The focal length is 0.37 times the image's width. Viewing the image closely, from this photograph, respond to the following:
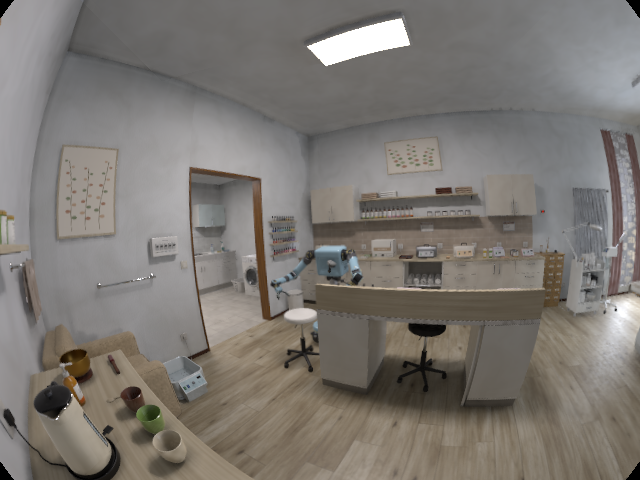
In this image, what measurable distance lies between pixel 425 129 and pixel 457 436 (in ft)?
13.291

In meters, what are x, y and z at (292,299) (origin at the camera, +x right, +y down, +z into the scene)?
(-0.432, 0.936, 3.590)

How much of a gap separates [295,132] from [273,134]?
2.279 feet

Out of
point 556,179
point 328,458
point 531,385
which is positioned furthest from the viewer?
point 556,179

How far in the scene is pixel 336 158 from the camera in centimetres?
419.8

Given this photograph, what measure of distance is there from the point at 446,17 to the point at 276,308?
426.1 centimetres

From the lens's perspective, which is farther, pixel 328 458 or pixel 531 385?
pixel 531 385

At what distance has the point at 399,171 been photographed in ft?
11.962

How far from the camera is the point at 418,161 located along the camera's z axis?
3472 millimetres

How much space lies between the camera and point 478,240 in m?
3.124

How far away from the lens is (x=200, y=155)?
235.9cm

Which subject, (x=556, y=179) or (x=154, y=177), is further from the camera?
(x=556, y=179)

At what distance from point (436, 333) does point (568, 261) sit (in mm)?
3291

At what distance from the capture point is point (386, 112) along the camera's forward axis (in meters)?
3.361

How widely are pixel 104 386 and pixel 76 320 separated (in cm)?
138.0

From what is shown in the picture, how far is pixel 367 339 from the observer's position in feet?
5.163

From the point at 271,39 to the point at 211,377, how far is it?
130.71 inches

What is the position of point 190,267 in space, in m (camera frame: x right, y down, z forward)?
(-1.408, 0.299, 2.272)

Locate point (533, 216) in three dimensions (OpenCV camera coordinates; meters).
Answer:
(3.378, -0.372, 2.609)

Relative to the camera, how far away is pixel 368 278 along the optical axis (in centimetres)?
353.1

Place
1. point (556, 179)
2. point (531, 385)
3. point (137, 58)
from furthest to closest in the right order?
point (556, 179)
point (137, 58)
point (531, 385)

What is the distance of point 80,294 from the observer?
1.187 m

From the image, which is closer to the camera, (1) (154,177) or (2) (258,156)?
(1) (154,177)
